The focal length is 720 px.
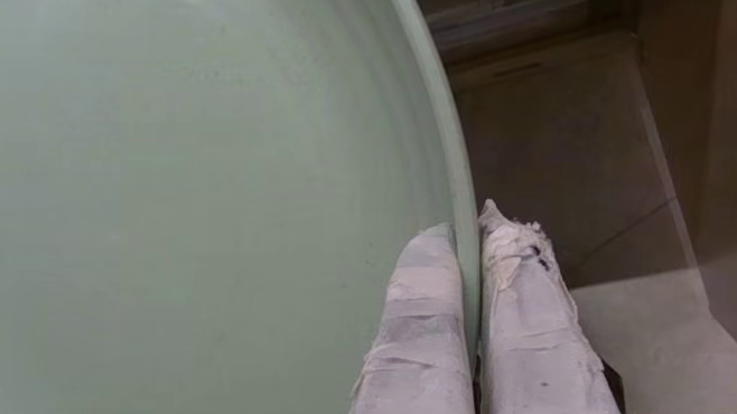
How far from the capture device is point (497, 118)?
1186 mm

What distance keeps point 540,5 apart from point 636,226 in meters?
0.41

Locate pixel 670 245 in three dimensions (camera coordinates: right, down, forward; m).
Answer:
(0.468, 0.059, 1.097)

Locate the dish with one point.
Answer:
[117,244]

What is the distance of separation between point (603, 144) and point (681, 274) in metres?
0.24

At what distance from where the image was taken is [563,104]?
1.15 metres

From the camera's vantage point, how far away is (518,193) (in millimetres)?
1174

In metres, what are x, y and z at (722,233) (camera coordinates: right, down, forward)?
(0.360, 0.026, 0.715)

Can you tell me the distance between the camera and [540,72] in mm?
1160

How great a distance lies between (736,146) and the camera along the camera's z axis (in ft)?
1.71

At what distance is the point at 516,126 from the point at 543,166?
0.252 feet

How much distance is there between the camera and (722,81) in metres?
0.52

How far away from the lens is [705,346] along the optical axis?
3.551 feet

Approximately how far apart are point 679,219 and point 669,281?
9.7 cm

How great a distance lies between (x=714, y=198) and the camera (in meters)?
0.70
